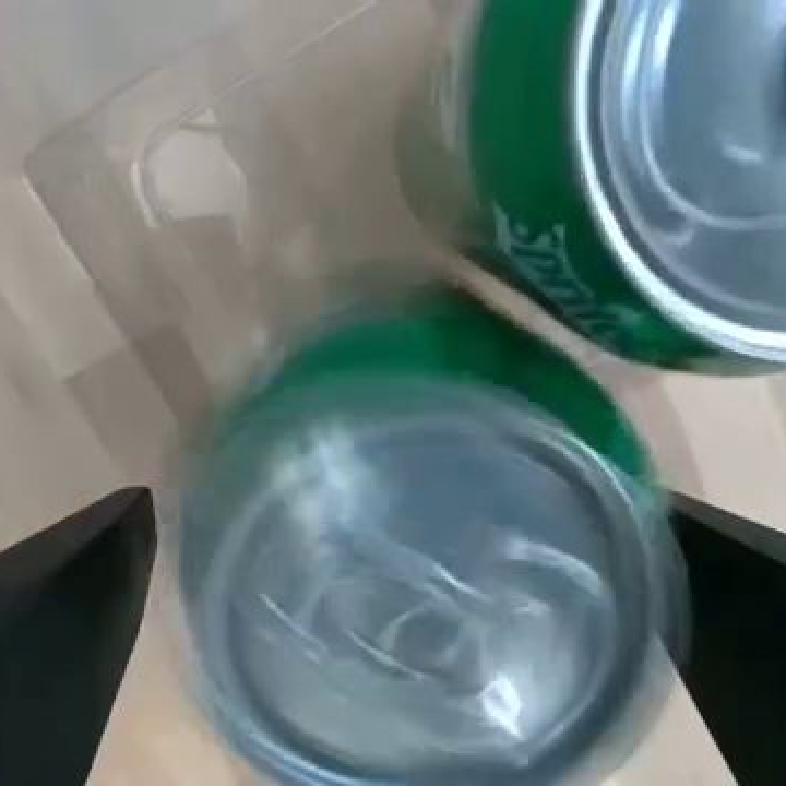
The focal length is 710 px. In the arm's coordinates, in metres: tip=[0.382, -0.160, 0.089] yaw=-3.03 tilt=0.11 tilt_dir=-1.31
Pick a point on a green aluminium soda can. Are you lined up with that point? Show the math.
Green aluminium soda can: at (433, 573)
Spot straight below the gripper: (401, 515)
Offset right in the image ≈ 0.002 m
Offset up in the image ≈ 0.004 m
Image right, in the arm's axes = (cos(yaw), sin(yaw)) = (cos(-3.03), sin(-3.03)) = (-0.994, -0.111)
Image up, in the arm's axes = (-sin(yaw), cos(yaw)) = (0.111, -0.994)
Move = offset right × image right + offset up × image up = 0.002 × (-0.994, -0.111) + 0.004 × (0.111, -0.994) = (-0.002, -0.004) m
Goal = tip + move = (0.382, -0.160) + (-0.002, -0.004) = (0.380, -0.164) m
Length of the move = √((-0.002)² + (-0.004)²) = 0.004 m
Lined up (within 0.02 m)? 0.004 < 0.02, so yes
